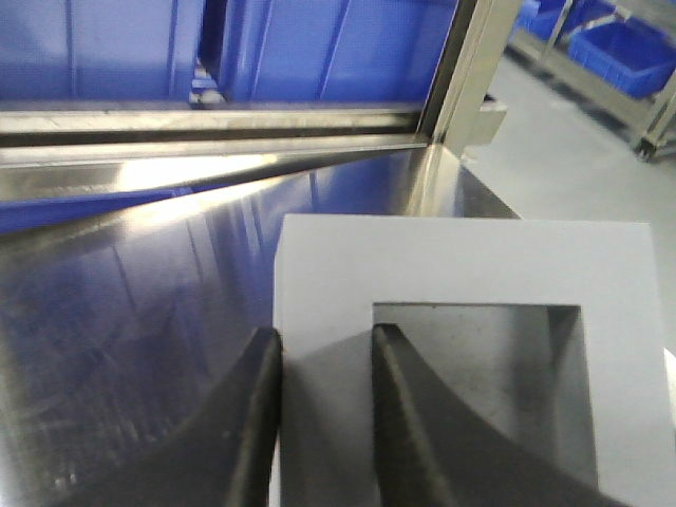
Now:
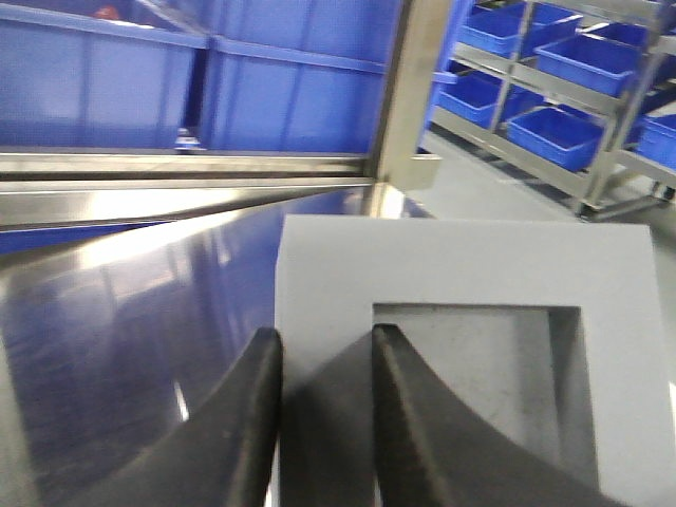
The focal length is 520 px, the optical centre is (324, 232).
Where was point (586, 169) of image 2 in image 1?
[653, 97]
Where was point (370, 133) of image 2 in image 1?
[427, 76]
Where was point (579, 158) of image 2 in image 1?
[646, 84]
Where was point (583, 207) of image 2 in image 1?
[642, 142]
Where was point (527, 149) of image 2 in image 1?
[588, 69]
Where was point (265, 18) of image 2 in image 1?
out of view
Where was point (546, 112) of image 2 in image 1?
[614, 26]
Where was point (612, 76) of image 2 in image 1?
out of view
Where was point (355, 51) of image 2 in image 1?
out of view
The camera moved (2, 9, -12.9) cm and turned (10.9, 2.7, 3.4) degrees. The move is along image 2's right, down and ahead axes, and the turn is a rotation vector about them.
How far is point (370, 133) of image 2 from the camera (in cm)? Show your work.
Same point in image 1: (427, 76)
Lens distortion: small
Without the rotation = (427, 76) rotated by (-10.9, -2.7, -3.4) degrees = (392, 175)
Disparity in y = 175 − 133 = 42 px
Pixels from centre = 175 − 232 = -57 px
Depth = (focal length × move down − pixels from centre × move ahead) ÷ disparity = (520 × 9 − (-57) × (-12.9)) ÷ 42 = (4680 − 735.3) ÷ 42 = 3944.7 ÷ 42 = 93.9 cm
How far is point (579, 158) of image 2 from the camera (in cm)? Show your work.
Same point in image 1: (646, 84)
Lens distortion: small
Without the rotation = (646, 84) rotated by (-10.9, -2.7, -3.4) degrees = (596, 172)
Disparity in x = 596 − 579 = 17 px
Pixels from centre = 596 − 324 = 272 px
Depth = (focal length × move right − pixels from centre × move ahead) ÷ disparity = (520 × 2 − 272 × (-12.9)) ÷ 17 = (1040 − (-3508.8)) ÷ 17 = 4548.8 ÷ 17 = 267.6 cm
